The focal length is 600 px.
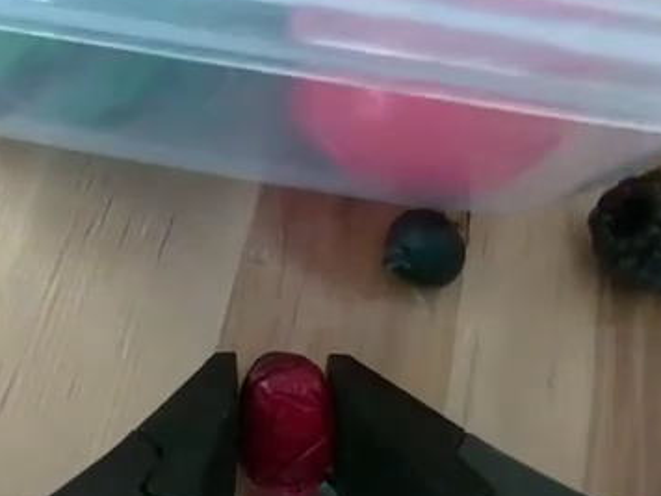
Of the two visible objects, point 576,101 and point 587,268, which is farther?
point 587,268

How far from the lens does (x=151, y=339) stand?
0.109 meters

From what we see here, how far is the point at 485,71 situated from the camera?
6.8cm

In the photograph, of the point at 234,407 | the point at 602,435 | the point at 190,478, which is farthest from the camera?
the point at 602,435

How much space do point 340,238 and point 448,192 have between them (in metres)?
0.022

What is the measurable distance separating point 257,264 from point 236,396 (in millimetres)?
32

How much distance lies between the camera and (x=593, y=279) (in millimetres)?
130

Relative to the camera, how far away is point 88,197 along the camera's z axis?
0.118 m

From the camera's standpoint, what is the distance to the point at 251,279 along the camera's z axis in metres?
0.117

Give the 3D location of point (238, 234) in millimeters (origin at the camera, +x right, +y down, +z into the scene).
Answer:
(-19, -3, 121)

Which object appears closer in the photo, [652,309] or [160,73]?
[160,73]

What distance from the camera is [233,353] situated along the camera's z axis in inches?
4.16

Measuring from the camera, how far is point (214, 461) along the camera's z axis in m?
0.065

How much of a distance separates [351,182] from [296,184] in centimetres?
1.2

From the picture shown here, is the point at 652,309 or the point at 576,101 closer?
the point at 576,101

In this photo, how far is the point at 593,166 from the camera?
4.09 inches

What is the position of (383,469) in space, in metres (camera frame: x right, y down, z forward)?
(0.006, 0.027, 0.075)

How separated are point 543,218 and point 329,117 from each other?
2.39 inches

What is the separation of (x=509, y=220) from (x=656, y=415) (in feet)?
0.150

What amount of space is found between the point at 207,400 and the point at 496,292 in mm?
67

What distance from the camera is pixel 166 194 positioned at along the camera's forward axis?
12.1 centimetres

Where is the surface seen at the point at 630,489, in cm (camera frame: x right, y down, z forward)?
(5.3, 4.4, 11.4)

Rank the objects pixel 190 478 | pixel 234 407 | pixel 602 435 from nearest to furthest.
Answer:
pixel 190 478, pixel 234 407, pixel 602 435
